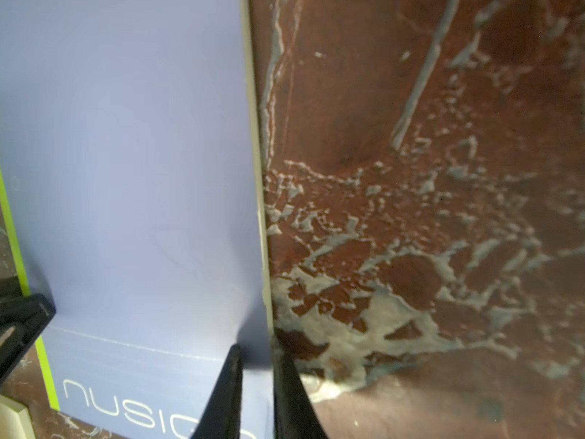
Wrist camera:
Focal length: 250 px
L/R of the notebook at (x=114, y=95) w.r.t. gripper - left
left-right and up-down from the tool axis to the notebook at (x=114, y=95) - 5 cm left / 8 cm up
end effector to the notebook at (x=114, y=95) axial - 4 cm
